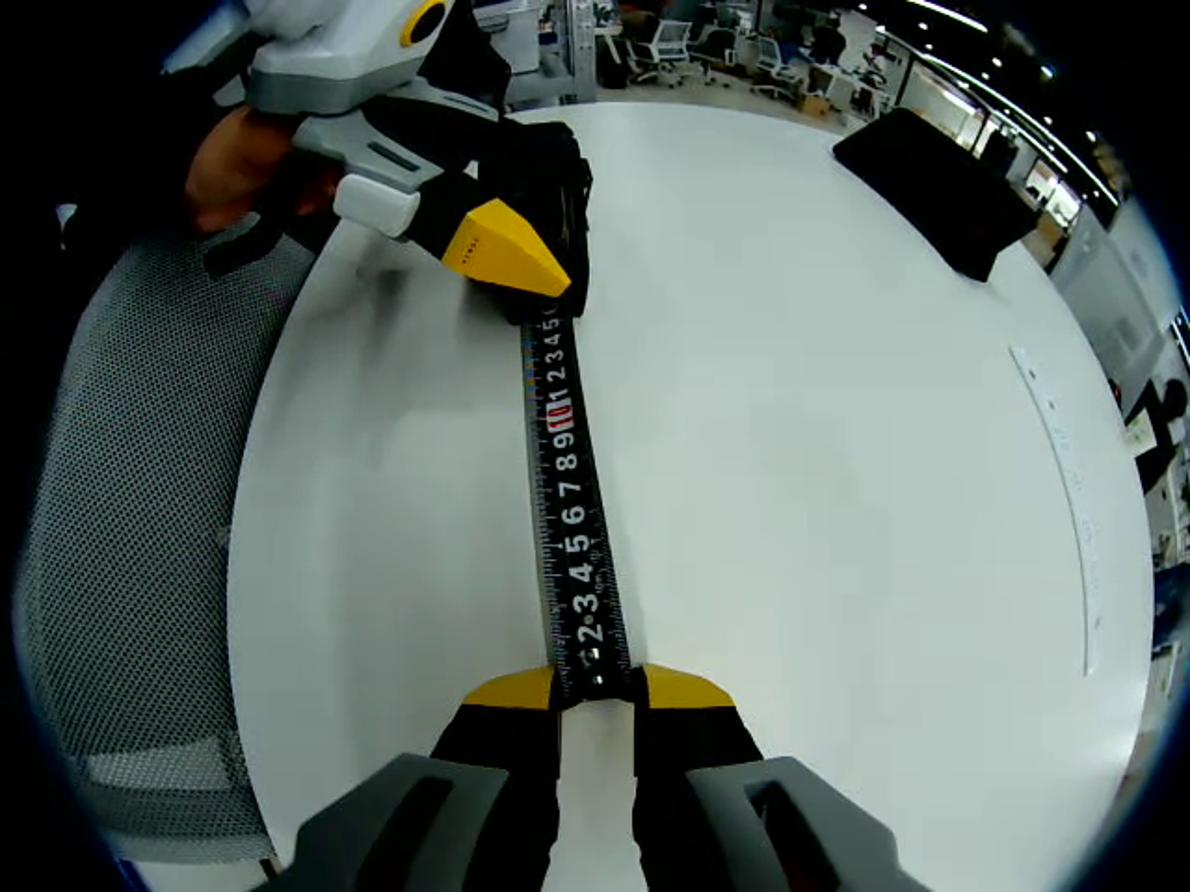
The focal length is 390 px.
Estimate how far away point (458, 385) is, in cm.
16.5
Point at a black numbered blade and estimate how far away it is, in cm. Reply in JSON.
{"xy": [584, 621], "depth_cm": 11.1}
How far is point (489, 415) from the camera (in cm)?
15.8
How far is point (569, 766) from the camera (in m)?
0.11
